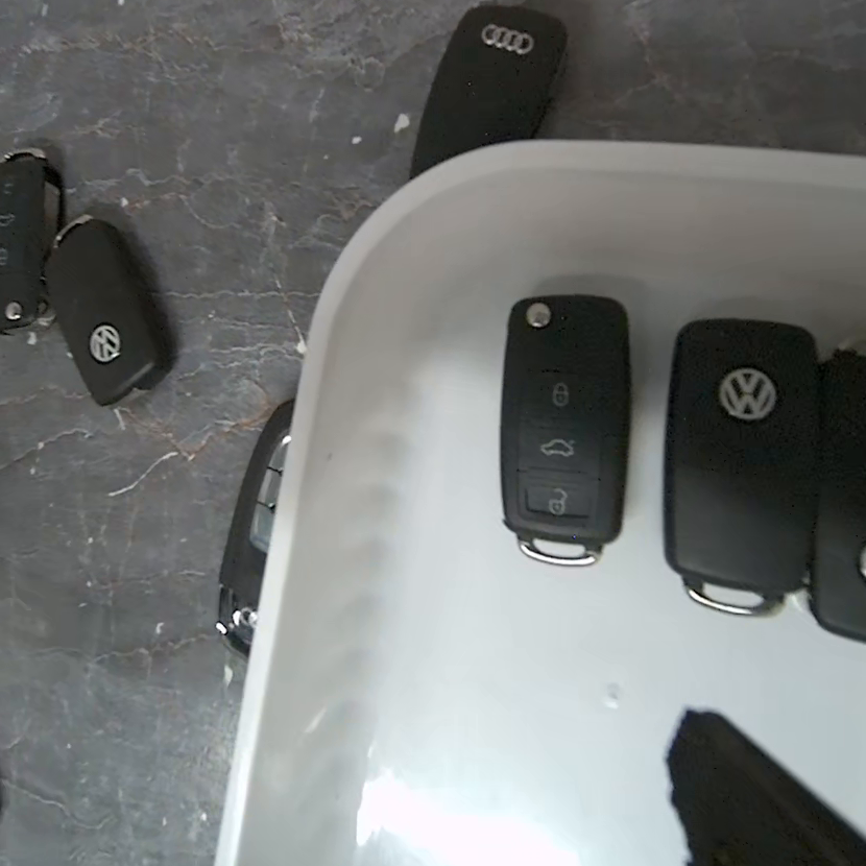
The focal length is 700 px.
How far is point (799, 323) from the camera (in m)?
0.18
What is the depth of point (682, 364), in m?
0.18
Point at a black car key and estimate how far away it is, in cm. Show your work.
Location: (569, 332)
Endpoints: (501, 430), (627, 430)
Size in the image = 627 - 501 = 126 px
Physical size ~ 3.3 cm
Distance = focal length * physical size / size in the image = 700 * 3.3 / 126 = 18.3 cm
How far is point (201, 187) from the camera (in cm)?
26.1
